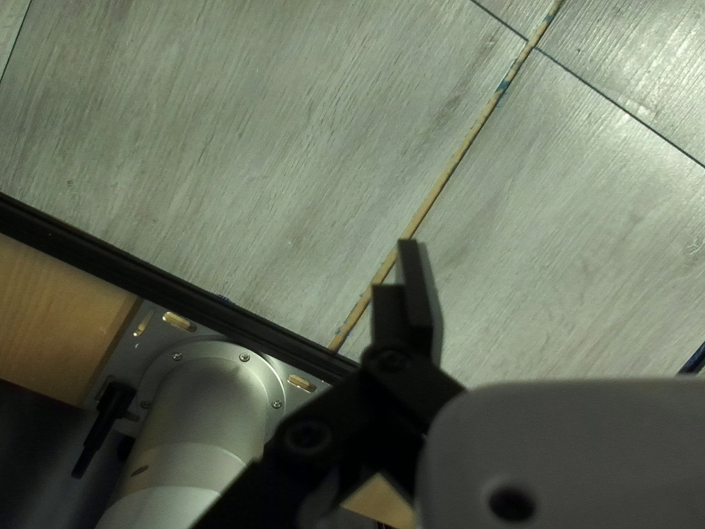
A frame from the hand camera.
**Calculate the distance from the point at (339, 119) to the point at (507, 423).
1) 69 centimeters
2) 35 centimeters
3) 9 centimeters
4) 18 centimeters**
2) 35 centimeters

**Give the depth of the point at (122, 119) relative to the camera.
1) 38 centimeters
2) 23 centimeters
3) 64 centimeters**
1) 38 centimeters

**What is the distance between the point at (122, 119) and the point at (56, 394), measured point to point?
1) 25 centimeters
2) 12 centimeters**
1) 25 centimeters

